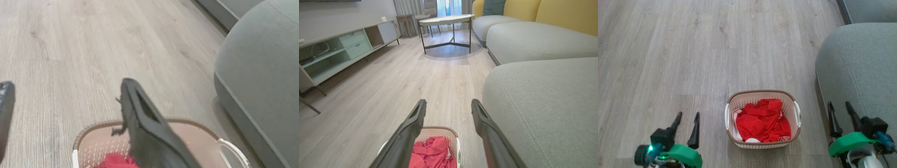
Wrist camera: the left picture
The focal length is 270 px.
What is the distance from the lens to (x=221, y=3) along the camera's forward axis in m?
1.181

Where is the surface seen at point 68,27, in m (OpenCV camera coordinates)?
(-0.310, -0.221, 1.016)

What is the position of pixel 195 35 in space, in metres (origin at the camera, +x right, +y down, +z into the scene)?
(0.178, -0.201, 1.170)

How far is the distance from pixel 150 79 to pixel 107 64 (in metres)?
0.146

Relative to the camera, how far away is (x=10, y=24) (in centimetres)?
93.6

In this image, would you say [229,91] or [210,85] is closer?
[229,91]

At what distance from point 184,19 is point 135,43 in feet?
1.077

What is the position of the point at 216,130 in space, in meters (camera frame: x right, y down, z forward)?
(0.170, 0.122, 0.817)

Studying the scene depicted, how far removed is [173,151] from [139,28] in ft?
3.527

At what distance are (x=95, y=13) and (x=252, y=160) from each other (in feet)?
2.518

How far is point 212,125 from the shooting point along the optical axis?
825 millimetres

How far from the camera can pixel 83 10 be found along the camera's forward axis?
3.708 ft

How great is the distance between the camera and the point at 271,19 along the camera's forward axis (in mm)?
671

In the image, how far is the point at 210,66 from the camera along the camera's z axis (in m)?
1.025

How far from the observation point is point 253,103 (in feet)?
2.290

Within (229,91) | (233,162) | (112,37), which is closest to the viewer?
(233,162)

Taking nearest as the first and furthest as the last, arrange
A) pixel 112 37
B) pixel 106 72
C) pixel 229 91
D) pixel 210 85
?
pixel 229 91, pixel 106 72, pixel 210 85, pixel 112 37

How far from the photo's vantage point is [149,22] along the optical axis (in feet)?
3.833

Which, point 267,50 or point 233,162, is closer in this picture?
point 233,162

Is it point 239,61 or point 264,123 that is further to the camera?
point 239,61

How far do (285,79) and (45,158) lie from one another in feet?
1.758

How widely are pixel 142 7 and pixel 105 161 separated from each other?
86.7 cm

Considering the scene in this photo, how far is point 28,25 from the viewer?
957mm
